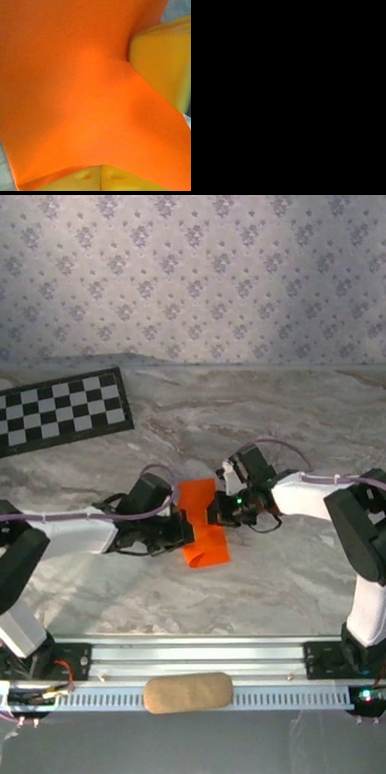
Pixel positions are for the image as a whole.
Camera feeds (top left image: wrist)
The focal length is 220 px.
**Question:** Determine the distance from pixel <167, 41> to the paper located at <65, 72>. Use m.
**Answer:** 0.044

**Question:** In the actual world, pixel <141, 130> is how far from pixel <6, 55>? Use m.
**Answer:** 0.089

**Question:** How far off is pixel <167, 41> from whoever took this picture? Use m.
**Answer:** 0.089

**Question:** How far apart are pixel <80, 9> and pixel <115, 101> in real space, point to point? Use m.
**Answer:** 0.049

